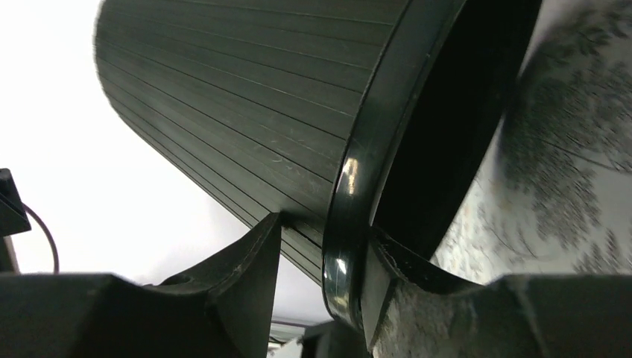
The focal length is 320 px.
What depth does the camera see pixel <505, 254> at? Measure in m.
About 0.251 metres from the camera.
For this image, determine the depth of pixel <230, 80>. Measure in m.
Roughly 0.155 metres.
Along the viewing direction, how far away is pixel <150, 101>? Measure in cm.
It's roughly 21.9 centimetres from the lens.
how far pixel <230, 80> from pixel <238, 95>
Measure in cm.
~1.0 centimetres
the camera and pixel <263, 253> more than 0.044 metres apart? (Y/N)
Y
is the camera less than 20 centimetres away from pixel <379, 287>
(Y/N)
Y
